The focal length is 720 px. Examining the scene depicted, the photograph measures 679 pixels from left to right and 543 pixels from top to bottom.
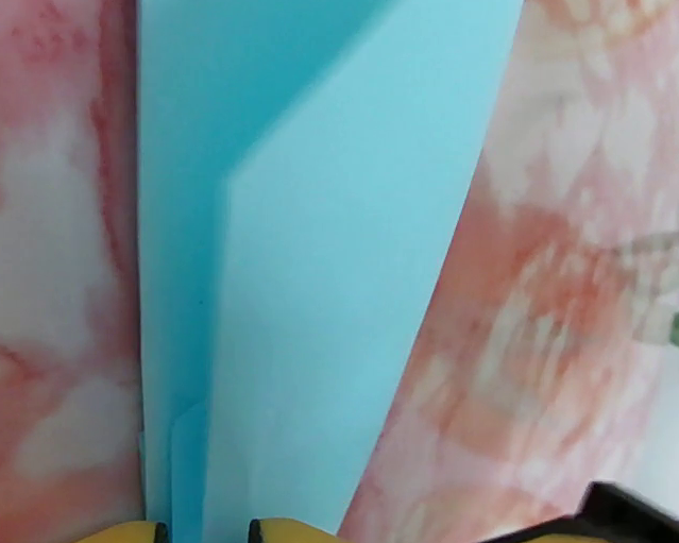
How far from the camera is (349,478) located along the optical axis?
0.446ft

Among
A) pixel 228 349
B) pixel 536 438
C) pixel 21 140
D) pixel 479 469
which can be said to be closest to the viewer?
pixel 21 140

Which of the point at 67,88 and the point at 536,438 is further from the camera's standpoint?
the point at 536,438

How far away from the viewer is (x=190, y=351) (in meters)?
0.093

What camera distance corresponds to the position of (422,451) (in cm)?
16.6

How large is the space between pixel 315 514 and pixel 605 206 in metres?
0.192

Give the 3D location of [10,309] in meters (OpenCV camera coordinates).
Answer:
(-0.035, 0.005, 0.072)

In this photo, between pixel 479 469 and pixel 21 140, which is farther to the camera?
pixel 479 469

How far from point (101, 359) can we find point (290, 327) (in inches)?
1.22

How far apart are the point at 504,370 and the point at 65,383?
0.476 feet

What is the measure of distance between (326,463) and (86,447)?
0.169 ft

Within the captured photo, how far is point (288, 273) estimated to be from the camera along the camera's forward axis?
0.103m

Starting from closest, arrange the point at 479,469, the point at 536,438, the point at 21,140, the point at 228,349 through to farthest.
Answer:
1. the point at 21,140
2. the point at 228,349
3. the point at 479,469
4. the point at 536,438

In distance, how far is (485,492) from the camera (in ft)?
0.704

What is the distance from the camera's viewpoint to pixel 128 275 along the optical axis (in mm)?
85

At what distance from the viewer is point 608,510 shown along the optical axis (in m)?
0.162

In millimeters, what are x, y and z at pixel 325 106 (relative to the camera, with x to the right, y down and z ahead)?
(-2, -23, 101)

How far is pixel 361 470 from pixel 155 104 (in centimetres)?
8.8

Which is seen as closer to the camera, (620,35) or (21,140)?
(21,140)

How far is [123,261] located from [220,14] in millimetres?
33

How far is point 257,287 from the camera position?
9.8cm

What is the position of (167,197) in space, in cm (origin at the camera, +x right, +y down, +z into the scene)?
(-2.1, -0.9, 8.5)

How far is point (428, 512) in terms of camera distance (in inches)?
7.04
